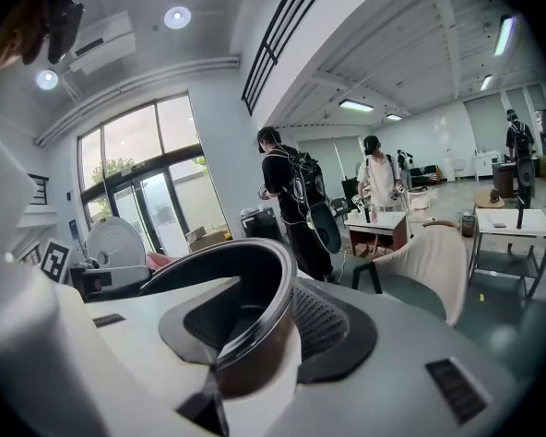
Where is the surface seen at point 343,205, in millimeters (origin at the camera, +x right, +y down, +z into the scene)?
(1992, -361, 3709)

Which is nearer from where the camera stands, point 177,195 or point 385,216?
point 385,216

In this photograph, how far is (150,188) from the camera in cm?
249.0

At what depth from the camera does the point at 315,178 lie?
111.1 cm

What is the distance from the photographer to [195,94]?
95.78 inches

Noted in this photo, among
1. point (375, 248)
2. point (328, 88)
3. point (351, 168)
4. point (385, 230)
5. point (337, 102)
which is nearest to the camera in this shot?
point (385, 230)

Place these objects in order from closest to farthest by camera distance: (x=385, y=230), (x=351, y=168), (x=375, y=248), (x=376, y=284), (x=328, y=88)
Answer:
(x=376, y=284), (x=385, y=230), (x=375, y=248), (x=328, y=88), (x=351, y=168)

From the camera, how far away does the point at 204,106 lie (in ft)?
8.354

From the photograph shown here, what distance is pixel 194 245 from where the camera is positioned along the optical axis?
1765mm

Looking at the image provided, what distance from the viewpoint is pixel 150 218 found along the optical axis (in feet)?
8.304

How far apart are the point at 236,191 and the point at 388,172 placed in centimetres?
275.1

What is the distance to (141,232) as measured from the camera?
2.446m

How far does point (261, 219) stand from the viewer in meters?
2.277

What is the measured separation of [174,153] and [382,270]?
3887 mm

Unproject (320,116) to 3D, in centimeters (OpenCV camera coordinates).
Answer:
(127.7, -265.2, 305.1)

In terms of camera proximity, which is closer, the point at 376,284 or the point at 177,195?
the point at 376,284

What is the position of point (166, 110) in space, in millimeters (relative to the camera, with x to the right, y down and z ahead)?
(-2702, -2740, 2396)

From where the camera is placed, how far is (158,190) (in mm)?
2565

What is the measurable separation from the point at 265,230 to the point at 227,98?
3400mm

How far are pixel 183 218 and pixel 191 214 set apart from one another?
8.56 inches

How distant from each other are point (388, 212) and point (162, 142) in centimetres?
446.4

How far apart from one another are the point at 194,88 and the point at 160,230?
3.628 m

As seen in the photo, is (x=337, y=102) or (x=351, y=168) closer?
(x=337, y=102)
